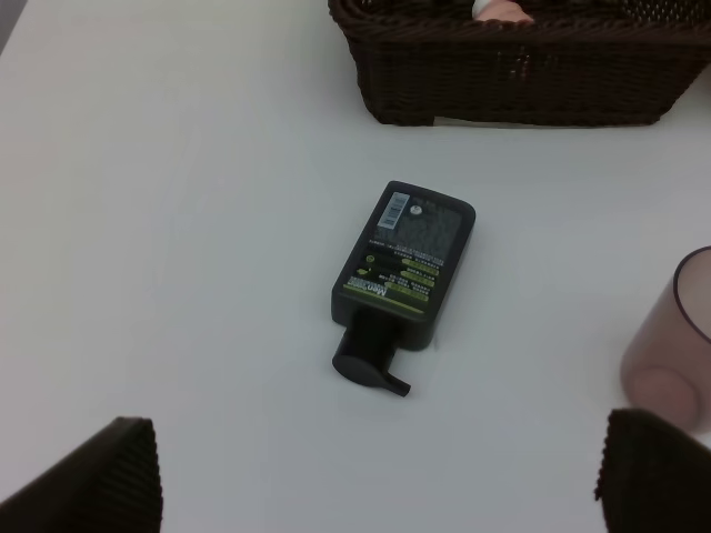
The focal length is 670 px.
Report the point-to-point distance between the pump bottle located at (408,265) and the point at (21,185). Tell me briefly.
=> They're about 28.5 centimeters apart.
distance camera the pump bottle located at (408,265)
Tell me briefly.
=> I'd estimate 40.9 centimeters.
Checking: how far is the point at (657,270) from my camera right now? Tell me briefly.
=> Close to 45.8 centimeters.
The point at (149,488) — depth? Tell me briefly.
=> 11.7 centimeters.
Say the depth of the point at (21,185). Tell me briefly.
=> Its depth is about 48.3 centimeters.
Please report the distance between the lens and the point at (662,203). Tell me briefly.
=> It's roughly 49.4 centimeters from the lens.
